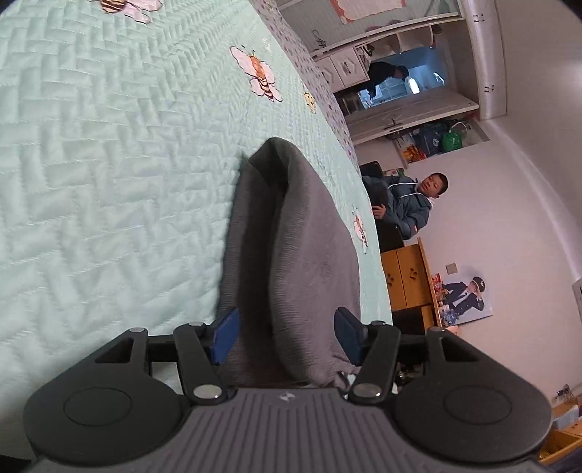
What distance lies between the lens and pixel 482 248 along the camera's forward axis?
70.95 inches

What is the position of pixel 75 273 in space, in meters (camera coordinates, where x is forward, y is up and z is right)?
(0.102, -0.014, -0.103)

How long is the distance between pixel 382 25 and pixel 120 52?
8.226ft

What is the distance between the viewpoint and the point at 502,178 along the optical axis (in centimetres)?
190.7

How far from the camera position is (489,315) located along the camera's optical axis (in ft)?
5.123

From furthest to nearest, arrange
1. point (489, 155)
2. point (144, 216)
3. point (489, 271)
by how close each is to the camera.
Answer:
point (489, 155), point (489, 271), point (144, 216)

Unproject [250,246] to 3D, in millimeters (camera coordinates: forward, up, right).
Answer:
(229, -1, -31)

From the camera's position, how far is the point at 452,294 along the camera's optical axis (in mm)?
1759

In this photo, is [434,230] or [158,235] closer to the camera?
[158,235]

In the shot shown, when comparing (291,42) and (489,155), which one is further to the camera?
(489,155)

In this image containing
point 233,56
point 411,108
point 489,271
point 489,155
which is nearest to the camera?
point 233,56

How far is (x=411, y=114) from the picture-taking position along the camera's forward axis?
2.446 meters

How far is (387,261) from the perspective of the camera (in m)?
1.657

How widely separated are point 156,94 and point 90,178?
0.352 ft

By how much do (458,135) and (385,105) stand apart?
1.021 metres

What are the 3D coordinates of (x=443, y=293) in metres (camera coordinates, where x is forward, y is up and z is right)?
(1.785, -0.360, 1.187)

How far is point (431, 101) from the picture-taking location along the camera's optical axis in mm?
2462

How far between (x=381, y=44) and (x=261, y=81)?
2596 millimetres

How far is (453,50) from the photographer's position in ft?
6.418

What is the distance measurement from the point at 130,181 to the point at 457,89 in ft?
11.942

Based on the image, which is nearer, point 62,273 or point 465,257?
point 62,273

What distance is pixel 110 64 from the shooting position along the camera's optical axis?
0.137m

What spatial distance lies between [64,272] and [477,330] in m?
2.193
